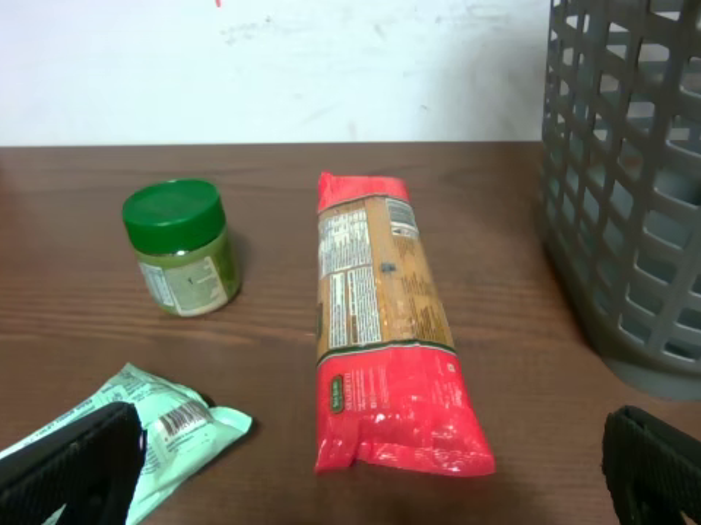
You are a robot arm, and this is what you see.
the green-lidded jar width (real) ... 2.4 inches
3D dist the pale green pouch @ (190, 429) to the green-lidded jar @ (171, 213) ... 5.8 inches
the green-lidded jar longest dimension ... 3.9 inches
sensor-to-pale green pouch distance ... 9.4 inches
